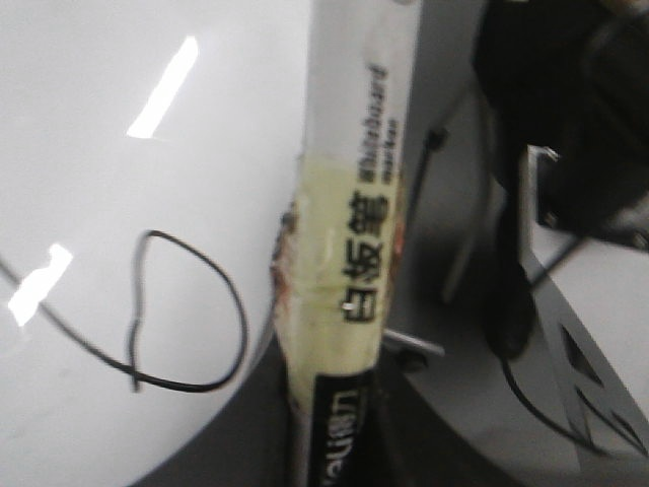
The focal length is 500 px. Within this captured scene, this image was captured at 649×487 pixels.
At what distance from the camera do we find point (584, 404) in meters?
0.462

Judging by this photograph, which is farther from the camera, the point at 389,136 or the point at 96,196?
the point at 96,196

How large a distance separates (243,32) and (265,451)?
0.227 m

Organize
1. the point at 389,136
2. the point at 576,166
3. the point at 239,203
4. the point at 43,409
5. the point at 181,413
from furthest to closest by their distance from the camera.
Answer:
the point at 576,166, the point at 239,203, the point at 181,413, the point at 43,409, the point at 389,136

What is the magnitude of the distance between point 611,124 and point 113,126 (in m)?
0.333

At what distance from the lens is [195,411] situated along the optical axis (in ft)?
0.616

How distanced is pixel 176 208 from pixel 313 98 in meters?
0.142

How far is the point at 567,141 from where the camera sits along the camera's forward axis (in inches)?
15.69

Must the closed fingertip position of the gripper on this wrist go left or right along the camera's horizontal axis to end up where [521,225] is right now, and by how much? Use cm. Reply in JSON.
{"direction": "right", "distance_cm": 16.9}

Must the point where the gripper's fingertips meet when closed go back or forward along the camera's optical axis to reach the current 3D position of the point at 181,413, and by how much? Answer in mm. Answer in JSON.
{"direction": "forward", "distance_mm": 67}

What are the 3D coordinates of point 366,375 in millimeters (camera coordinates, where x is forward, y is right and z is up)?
(83, 7, -25)

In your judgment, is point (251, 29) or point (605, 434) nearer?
point (251, 29)

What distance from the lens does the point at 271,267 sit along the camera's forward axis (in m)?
0.233

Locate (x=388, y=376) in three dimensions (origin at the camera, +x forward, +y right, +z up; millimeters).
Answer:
(90, 11, -28)

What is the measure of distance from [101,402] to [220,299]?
58mm

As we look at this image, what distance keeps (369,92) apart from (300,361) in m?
0.043

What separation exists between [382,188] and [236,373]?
0.510 feet

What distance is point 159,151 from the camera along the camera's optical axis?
201 mm

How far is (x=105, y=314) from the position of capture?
0.563 feet

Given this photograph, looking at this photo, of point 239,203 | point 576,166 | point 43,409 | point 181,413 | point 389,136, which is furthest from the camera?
point 576,166

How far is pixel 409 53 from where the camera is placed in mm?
75

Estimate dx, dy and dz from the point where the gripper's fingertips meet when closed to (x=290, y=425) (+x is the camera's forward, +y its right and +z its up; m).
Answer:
(-0.036, -0.005, 0.001)

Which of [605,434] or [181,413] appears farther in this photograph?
[605,434]

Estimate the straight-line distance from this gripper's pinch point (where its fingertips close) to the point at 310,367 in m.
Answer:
0.038

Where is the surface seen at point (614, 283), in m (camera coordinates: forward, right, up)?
(0.424, 0.243, -0.051)

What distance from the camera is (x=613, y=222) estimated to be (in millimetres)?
423

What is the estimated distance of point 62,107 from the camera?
0.579 ft
